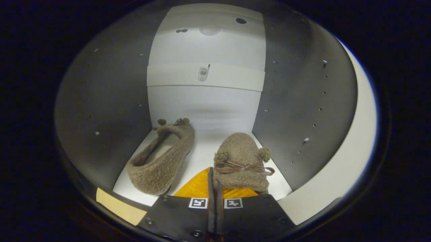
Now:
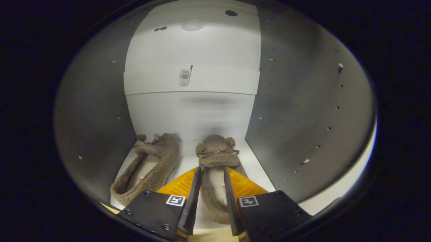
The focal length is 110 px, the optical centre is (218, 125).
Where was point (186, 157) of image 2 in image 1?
[200, 142]
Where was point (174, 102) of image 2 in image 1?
[192, 95]
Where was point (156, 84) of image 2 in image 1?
[178, 78]
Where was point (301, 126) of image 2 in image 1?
[298, 111]
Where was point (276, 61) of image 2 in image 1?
[278, 63]
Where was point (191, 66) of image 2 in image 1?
[209, 65]
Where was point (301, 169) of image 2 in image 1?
[304, 149]
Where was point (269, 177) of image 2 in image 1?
[275, 162]
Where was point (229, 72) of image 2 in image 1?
[240, 71]
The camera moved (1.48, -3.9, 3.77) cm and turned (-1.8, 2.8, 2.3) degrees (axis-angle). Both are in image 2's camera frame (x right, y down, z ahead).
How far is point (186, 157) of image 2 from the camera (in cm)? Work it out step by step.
Same point in image 1: (200, 142)
Lens distortion: too large to triangulate
Depth by eye ≈ 23.1 cm
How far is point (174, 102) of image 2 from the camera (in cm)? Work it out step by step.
Same point in image 1: (192, 95)
Lens distortion: too large to triangulate
Depth by eye ≈ 23.9 cm
